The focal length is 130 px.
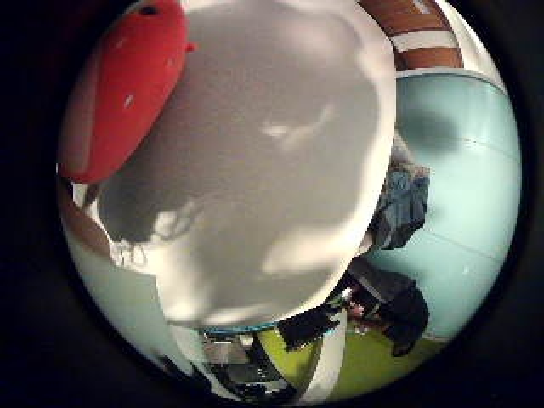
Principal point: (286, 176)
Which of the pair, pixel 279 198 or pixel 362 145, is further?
pixel 362 145

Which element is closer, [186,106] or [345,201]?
[186,106]

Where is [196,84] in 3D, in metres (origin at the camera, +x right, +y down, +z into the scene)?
(-0.067, -0.065, 0.068)

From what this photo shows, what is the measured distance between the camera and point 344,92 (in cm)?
12.9

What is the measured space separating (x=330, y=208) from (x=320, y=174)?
0.051 m

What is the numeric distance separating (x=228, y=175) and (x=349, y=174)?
0.142m

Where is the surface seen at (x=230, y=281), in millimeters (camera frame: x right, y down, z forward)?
(-66, 124, 110)

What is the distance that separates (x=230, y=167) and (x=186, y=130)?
1.71 inches

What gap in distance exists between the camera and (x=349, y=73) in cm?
12.8

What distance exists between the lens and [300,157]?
119 millimetres

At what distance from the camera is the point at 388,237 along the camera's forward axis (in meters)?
0.736

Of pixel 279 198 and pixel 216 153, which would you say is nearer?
pixel 216 153

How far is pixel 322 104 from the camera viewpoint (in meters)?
0.119

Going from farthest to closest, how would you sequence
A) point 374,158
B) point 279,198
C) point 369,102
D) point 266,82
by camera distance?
point 374,158, point 369,102, point 279,198, point 266,82

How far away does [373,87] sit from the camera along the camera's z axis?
156 mm

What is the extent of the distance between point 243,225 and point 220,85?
0.116 m

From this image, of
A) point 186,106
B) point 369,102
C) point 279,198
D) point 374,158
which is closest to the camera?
point 186,106

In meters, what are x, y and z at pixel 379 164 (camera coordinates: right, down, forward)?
(0.164, -0.016, 0.196)

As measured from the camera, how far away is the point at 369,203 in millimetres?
205

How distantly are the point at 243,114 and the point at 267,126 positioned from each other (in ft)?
0.069

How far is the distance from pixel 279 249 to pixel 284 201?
59 mm

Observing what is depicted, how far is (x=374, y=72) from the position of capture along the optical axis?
15.5 cm

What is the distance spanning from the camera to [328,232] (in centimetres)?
16.4
